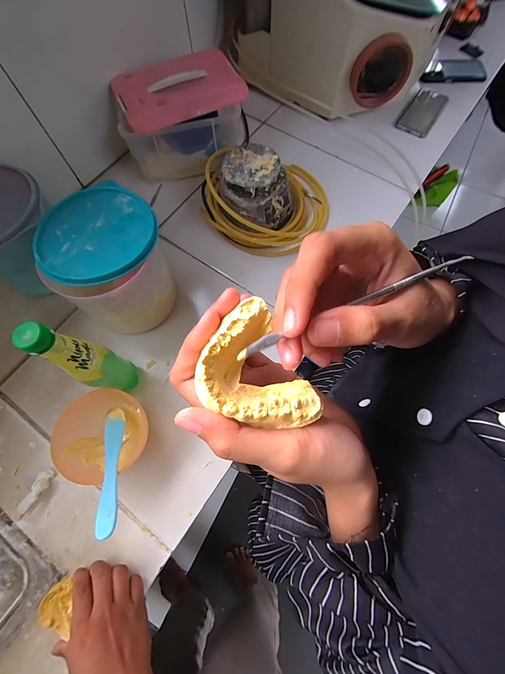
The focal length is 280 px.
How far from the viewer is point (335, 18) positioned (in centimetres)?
53.8

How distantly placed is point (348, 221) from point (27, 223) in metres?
0.65

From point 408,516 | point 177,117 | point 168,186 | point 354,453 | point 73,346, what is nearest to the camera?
point 354,453

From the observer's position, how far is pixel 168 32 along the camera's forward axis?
616 mm

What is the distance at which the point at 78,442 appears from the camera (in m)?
0.41

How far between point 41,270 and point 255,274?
0.34m

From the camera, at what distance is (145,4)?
56.5cm

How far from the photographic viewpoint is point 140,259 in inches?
15.16

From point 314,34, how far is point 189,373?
2.507ft

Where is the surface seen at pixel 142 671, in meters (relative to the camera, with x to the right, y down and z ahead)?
(-0.122, 0.371, 0.315)

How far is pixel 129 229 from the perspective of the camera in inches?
15.78

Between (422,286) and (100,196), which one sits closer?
(422,286)

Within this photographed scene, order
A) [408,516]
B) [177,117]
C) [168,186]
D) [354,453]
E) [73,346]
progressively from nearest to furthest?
1. [354,453]
2. [408,516]
3. [73,346]
4. [177,117]
5. [168,186]

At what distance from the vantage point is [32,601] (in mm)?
383

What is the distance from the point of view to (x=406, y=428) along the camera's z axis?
8.28 inches

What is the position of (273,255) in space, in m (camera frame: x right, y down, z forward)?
(0.042, -0.162, 0.563)

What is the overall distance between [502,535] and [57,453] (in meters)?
0.46

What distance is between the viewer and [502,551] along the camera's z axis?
144 mm

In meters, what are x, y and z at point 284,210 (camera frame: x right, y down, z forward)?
(0.062, -0.245, 0.552)

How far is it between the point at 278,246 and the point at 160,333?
28.0 cm

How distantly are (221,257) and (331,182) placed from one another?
352 mm

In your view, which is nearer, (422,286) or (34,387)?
(422,286)

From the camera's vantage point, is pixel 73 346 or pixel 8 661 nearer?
pixel 73 346
